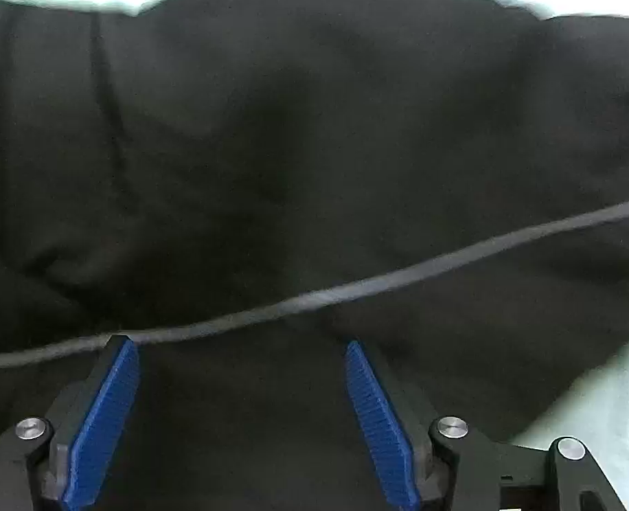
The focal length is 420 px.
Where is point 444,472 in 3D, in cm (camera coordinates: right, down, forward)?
(2.7, 4.2, 7.3)

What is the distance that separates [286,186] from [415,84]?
61 mm

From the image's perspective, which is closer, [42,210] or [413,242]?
[42,210]

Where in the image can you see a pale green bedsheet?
(597,415)

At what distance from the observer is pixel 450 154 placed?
151 mm

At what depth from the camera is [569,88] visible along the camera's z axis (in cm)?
16.5

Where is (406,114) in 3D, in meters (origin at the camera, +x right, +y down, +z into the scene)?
(0.034, -0.049, 0.142)

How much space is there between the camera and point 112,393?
0.291ft

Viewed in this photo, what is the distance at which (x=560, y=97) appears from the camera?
0.164 metres

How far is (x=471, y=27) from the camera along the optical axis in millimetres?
150

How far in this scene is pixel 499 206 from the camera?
0.158 m

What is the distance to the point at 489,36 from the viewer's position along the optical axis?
153 millimetres

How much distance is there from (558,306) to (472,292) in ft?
0.164

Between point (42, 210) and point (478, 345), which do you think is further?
point (478, 345)

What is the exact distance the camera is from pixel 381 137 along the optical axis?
0.141 metres

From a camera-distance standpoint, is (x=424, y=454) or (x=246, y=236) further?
(x=246, y=236)

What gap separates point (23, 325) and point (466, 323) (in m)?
0.155

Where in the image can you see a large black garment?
(255, 148)

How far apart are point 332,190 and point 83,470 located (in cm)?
10.8
